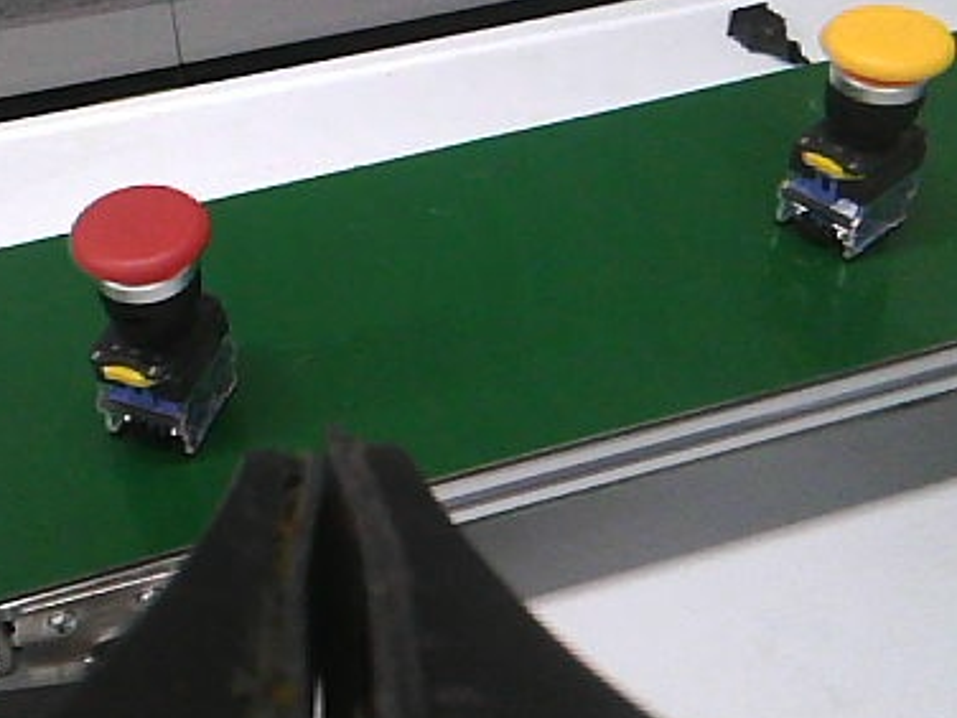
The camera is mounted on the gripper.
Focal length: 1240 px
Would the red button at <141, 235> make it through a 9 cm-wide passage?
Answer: Yes
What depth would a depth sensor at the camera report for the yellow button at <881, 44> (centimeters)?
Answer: Approx. 37.2 cm
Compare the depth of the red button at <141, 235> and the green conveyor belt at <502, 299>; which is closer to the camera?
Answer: The red button
